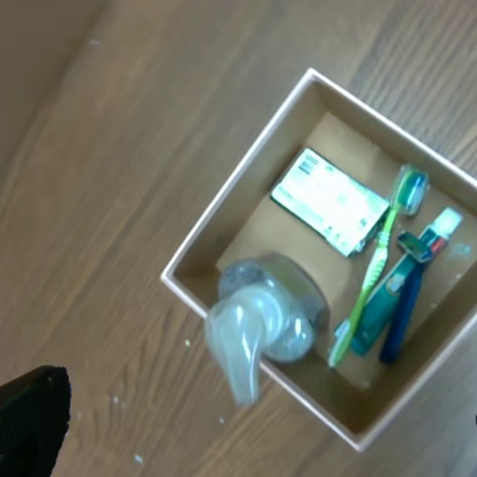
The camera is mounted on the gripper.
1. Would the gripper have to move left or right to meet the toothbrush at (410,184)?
right
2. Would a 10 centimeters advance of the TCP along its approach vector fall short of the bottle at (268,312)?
yes
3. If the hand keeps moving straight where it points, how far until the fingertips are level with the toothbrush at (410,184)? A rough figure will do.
Around 25 centimeters to go.
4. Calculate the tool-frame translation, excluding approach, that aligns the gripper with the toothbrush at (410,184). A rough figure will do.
Move the gripper 11 centimeters to the right and 4 centimeters down.
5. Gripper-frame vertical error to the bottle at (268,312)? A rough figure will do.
For the arm to point straight at the bottle at (268,312), its up/down shift in gripper coordinates is 9 centimeters down.
